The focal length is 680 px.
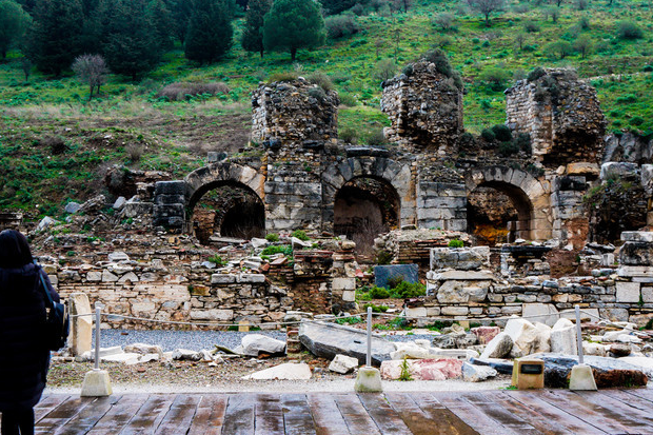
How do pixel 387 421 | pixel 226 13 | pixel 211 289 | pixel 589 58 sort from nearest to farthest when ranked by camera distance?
pixel 387 421
pixel 211 289
pixel 589 58
pixel 226 13

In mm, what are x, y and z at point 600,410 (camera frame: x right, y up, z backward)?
(2269, -1590, -5566)

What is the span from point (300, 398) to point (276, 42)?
46.7 m

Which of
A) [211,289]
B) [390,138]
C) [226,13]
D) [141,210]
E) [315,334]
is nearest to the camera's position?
[315,334]

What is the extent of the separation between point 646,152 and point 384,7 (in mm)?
39267

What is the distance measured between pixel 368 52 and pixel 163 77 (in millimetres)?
14835

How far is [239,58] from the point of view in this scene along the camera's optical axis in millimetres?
52291

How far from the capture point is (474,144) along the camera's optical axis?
81.5 feet

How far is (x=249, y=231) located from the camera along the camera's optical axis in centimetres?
2695

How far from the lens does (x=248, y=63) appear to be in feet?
166

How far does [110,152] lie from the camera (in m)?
29.3

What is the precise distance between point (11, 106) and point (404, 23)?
31.4 metres

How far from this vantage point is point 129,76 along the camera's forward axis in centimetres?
4971

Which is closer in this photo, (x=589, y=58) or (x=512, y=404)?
(x=512, y=404)

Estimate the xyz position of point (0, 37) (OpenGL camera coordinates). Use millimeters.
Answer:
(-27082, 15013, -57015)

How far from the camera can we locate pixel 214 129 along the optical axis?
1337 inches

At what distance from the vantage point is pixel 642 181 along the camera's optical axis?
21.9 metres

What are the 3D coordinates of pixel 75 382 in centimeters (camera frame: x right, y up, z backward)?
(-279, -184, -768)

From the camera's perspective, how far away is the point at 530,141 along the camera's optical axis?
964 inches

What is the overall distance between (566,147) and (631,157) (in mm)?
6467

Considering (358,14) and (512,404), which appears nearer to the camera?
(512,404)

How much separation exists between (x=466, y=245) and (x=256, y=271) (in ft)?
14.4
